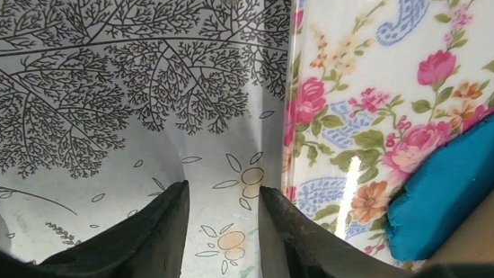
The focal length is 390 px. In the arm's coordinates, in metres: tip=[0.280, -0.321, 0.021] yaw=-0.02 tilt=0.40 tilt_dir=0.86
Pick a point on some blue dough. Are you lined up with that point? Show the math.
Blue dough: at (454, 179)
Where the gripper would land: (215, 184)
Gap right in the image ≈ 0.111 m
Gap up in the image ≈ -0.012 m
Image right, in the arm's axes = (cos(yaw), sin(yaw)) = (cos(-0.02), sin(-0.02)) = (1.000, -0.020)
Image up, in the arm's axes = (-sin(yaw), cos(yaw)) = (0.020, 1.000)
Move = gap right * image right + gap up * image up = 0.111 * (1.000, -0.020) + (-0.012) * (0.020, 1.000) = (0.111, -0.014) m
Target = tip + move = (0.280, -0.321) + (0.111, -0.014) = (0.391, -0.335) m
Distance to move = sqrt(0.111^2 + (-0.014)^2) = 0.112 m
Lined up (within 0.02 m)? 0.112 >= 0.02, so no
